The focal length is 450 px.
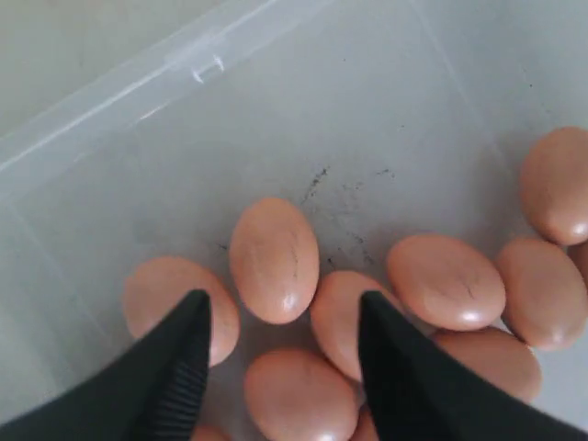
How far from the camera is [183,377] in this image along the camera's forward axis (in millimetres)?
93

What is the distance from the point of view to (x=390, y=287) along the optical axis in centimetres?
24.5

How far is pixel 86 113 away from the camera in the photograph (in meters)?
0.226

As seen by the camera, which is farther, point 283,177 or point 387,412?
point 283,177

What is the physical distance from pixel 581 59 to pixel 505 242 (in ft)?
0.365

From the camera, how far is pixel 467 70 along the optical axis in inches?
9.77

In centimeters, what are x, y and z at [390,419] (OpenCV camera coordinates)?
(2.1, 4.8, 10.0)

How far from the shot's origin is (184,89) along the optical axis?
0.232 meters

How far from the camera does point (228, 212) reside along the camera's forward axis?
23.5 centimetres

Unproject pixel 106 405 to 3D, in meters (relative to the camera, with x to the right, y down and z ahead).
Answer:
(-0.028, 0.030, 0.068)

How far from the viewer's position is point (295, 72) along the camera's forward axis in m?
0.238

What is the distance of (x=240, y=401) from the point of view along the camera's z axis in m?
0.239

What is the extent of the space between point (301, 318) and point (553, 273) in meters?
0.124

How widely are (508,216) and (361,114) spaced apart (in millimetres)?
100

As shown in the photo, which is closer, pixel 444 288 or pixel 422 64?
pixel 444 288

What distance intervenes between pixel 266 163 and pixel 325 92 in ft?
0.160

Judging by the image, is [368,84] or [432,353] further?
[368,84]
